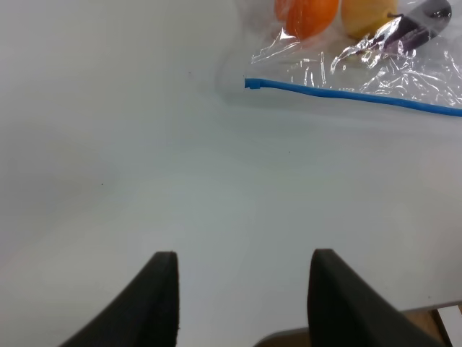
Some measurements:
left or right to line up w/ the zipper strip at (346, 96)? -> right
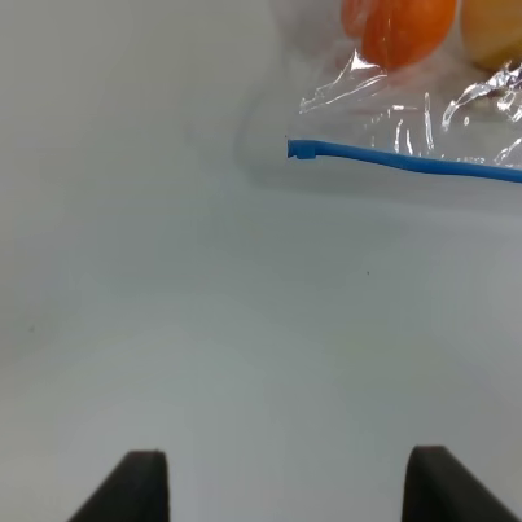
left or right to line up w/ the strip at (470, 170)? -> right
